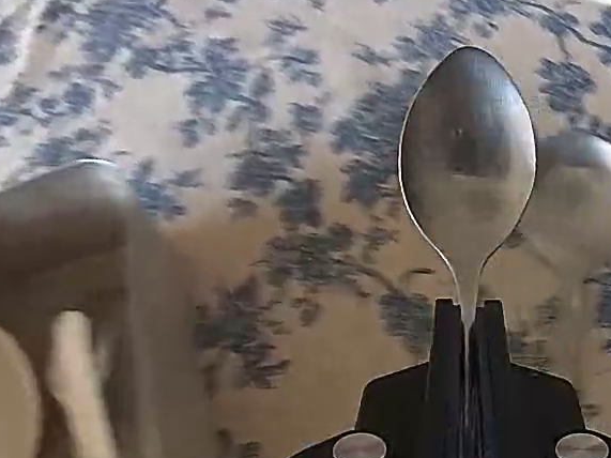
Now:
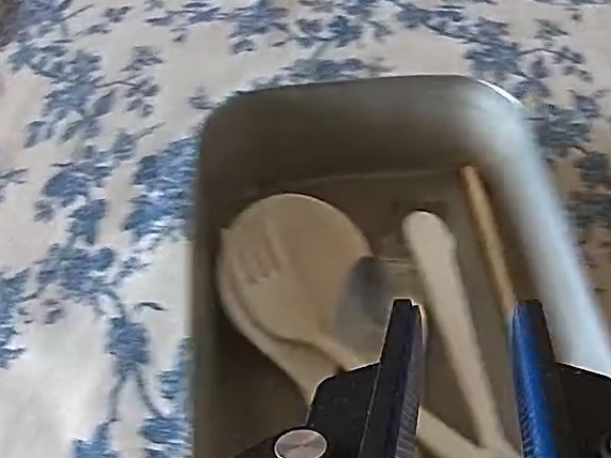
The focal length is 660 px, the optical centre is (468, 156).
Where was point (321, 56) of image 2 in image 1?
[57, 134]
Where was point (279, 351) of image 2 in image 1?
out of view
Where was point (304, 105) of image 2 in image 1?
out of view
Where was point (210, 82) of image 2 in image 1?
out of view
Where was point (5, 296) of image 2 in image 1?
out of view
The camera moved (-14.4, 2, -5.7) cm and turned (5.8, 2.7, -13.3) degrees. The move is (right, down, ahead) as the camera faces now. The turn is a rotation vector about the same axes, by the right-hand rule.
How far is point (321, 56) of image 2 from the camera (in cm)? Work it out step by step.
Same point in image 1: (57, 134)
Lens distortion: too large to triangulate
Depth by eye ~ 34.2 cm
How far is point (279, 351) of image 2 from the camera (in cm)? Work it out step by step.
Same point in image 1: out of view, so can't triangulate
Depth by eye ~ 21.0 cm
